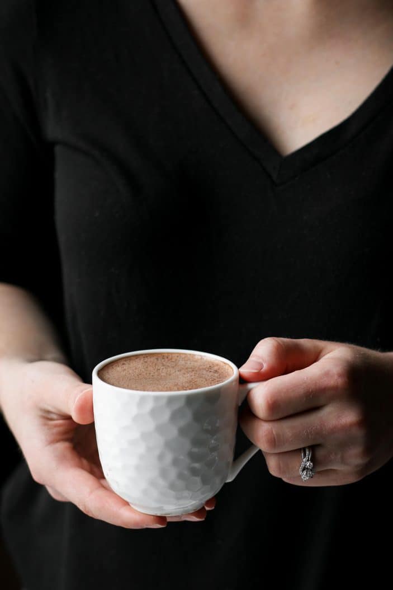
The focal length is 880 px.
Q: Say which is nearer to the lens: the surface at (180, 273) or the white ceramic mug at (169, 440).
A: the white ceramic mug at (169, 440)
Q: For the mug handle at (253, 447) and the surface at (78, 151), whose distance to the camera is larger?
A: the surface at (78, 151)
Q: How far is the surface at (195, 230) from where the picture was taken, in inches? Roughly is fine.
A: approximately 26 in
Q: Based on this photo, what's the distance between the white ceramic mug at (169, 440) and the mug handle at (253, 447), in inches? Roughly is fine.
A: approximately 3 in
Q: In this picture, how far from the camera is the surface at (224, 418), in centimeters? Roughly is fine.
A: approximately 51 cm
